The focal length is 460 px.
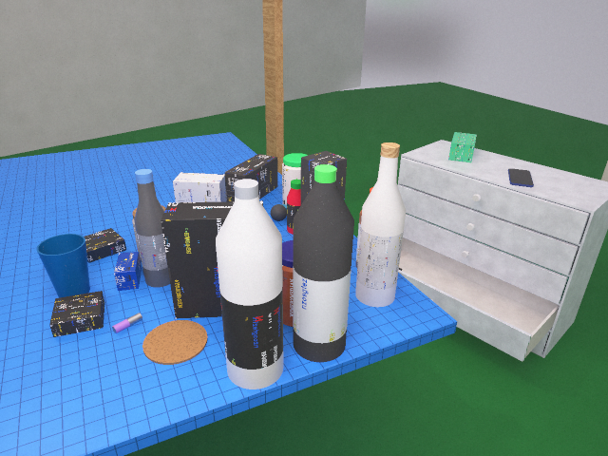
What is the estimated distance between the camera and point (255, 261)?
0.580m

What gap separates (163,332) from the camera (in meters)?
0.784

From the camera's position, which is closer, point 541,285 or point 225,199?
point 225,199

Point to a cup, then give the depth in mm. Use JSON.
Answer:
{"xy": [66, 265], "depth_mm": 824}

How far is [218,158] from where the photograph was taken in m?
1.582

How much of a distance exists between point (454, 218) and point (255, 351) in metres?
1.328

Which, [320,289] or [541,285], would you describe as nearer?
[320,289]

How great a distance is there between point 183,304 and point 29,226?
0.574 meters

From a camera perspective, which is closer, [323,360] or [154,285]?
[323,360]

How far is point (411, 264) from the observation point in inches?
79.86

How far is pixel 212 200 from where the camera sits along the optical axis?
121.0 centimetres

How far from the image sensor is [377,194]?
2.548ft

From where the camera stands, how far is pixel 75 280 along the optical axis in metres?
0.849

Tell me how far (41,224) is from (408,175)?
4.340ft

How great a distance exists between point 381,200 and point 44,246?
0.620 m

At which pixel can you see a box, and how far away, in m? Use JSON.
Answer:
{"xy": [77, 313], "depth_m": 0.788}

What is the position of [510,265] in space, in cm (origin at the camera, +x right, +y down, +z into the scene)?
(75.3, 13.7, 167.5)

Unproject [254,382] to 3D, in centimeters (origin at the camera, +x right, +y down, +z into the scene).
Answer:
(-7.3, 22.7, 67.5)

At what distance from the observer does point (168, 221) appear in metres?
0.733
